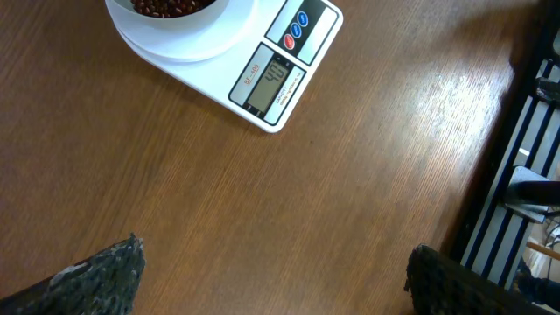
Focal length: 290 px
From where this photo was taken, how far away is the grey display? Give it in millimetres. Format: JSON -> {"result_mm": 286}
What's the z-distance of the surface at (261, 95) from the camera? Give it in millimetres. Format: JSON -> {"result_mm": 285}
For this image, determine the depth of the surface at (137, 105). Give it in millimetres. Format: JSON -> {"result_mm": 293}
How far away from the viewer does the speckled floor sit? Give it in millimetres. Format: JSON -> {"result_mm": null}
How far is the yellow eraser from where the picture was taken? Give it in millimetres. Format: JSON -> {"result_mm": null}
